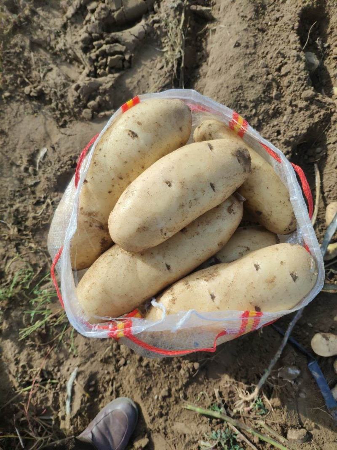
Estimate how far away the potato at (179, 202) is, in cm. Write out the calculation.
Endpoints: (111, 238), (246, 148)
Actual span: about 18.6 cm
Span in pixels = sqrt((246 - 111)^2 + (238 - 148)^2) = 162 px
Focal length: about 340 px
Depth = focal length * actual span / span in pixels = 340 * 18.6 / 162 = 39.0 cm
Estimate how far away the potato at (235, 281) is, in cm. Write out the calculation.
Endpoints: (150, 308), (316, 277)
Actual span: about 19.3 cm
Span in pixels = sqrt((316 - 150)^2 + (308 - 277)^2) = 169 px
Depth = focal length * actual span / span in pixels = 340 * 19.3 / 169 = 38.8 cm
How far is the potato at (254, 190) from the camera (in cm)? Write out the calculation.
Endpoints: (206, 119), (294, 231)
Actual span: about 18.5 cm
Span in pixels = sqrt((294 - 206)^2 + (231 - 119)^2) = 142 px
Depth = focal length * actual span / span in pixels = 340 * 18.5 / 142 = 44.3 cm
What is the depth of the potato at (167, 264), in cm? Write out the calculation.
Endpoints: (80, 306), (239, 200)
Actual span: about 23.7 cm
Span in pixels = sqrt((239 - 80)^2 + (306 - 200)^2) = 191 px
Depth = focal length * actual span / span in pixels = 340 * 23.7 / 191 = 42.2 cm
